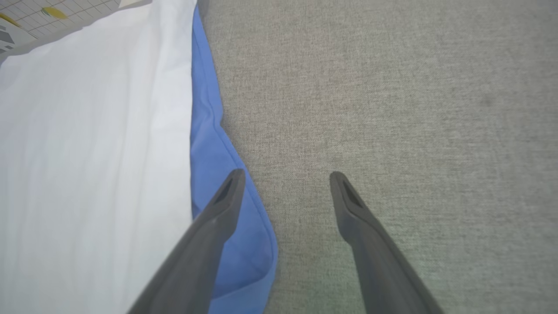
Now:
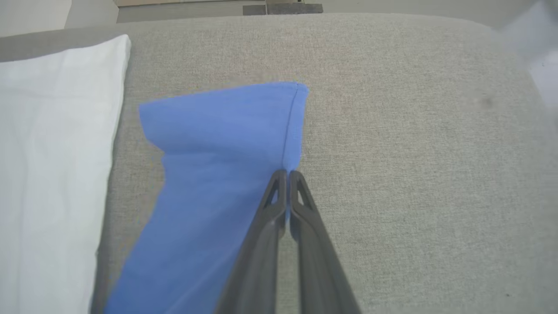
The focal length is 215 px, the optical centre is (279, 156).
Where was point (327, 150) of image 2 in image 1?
[467, 35]
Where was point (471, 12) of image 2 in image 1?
out of view
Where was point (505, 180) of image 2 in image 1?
out of view
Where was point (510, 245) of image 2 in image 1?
out of view
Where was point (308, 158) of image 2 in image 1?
[443, 45]
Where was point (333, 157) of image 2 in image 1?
[477, 42]
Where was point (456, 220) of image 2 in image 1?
out of view
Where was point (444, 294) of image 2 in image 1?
out of view
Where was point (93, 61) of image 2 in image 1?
out of view
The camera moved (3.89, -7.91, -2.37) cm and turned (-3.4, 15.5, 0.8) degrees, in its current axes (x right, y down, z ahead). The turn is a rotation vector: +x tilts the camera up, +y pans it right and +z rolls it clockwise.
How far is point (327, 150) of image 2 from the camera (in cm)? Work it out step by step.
Match in image 1: (467, 35)
Lens distortion: too large to triangulate
Depth ≈ 17.2 cm
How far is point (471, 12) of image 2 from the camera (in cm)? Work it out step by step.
Match in image 1: out of view, so can't triangulate
Depth ≈ 64.7 cm
